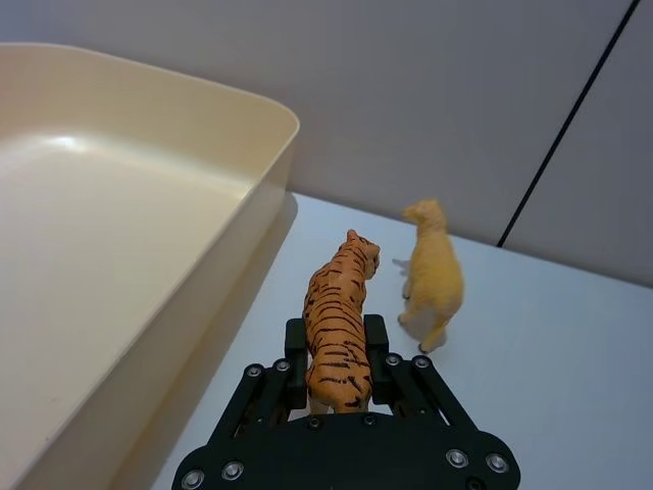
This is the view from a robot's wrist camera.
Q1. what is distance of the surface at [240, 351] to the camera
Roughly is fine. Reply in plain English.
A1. The camera is separated from the surface at [240, 351] by 241 millimeters.

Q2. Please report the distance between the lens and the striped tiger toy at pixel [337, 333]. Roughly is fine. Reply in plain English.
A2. From where the picture was taken, the striped tiger toy at pixel [337, 333] is about 152 millimeters away.

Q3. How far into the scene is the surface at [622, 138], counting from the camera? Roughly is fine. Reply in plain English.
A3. The range from the camera to the surface at [622, 138] is 316 millimeters.

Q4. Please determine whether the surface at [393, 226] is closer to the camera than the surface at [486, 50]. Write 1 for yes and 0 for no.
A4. 0

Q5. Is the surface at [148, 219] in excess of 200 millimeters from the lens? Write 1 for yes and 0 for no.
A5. 1

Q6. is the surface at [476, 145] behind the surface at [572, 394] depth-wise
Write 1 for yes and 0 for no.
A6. 1

